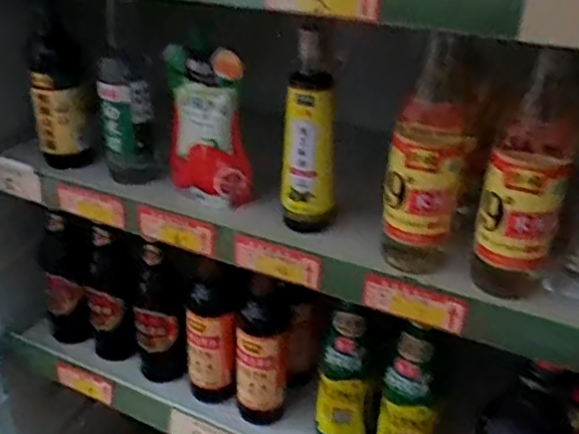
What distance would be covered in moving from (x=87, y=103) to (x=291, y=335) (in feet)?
1.28

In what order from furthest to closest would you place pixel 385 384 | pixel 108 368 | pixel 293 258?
pixel 108 368 > pixel 385 384 > pixel 293 258

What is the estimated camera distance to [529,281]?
1.821 ft

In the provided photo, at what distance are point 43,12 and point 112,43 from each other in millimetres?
91

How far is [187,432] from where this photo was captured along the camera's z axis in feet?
2.59

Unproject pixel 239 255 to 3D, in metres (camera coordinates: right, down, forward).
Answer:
(-0.051, 0.040, 0.639)

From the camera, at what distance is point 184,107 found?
0.68m

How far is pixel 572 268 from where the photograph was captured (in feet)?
1.89

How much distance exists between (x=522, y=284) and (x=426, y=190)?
123mm

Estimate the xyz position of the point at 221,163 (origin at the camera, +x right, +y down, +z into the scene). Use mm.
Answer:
(-74, -59, 680)

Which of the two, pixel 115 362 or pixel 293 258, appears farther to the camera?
pixel 115 362

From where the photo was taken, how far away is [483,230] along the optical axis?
54.8 centimetres

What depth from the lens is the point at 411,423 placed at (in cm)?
68.5

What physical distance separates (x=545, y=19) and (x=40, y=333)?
810mm

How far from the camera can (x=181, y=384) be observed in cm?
83.5

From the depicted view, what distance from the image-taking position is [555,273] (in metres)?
0.56

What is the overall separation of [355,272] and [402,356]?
135 millimetres

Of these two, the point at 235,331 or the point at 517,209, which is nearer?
the point at 517,209

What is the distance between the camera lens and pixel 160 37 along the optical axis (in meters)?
0.66

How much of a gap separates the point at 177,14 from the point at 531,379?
49.3 centimetres

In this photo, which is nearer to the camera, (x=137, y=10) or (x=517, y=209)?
(x=517, y=209)

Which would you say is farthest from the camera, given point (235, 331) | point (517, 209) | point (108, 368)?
point (108, 368)

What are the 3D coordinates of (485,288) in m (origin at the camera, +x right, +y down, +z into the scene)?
(0.182, 0.067, 0.579)
